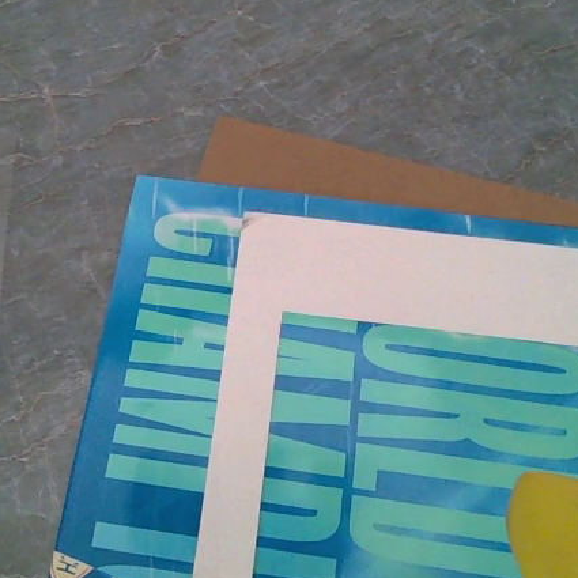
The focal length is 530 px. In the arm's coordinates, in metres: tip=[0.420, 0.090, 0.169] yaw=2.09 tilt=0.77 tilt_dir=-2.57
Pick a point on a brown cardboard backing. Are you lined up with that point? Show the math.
Brown cardboard backing: at (248, 155)
Spot straight below the gripper: (262, 482)
Error right in the picture: about -0.006 m
Error up in the picture: about 0.165 m
Picture right, in the arm's axes = (cos(yaw), sin(yaw)) = (cos(2.09), sin(2.09)) = (-0.496, 0.868)
Picture up, in the arm's axes = (-sin(yaw), cos(yaw)) = (-0.868, -0.496)
Move = error right * picture right + error up * picture up = -0.006 * (-0.496, 0.868) + 0.165 * (-0.868, -0.496) = (-0.140, -0.087) m
Target = tip + move = (0.420, 0.090) + (-0.140, -0.087) = (0.280, 0.003) m
Length of the move = sqrt((-0.140)^2 + (-0.087)^2) = 0.165 m
Lined up (within 0.02 m)? 0.165 >= 0.02, so no
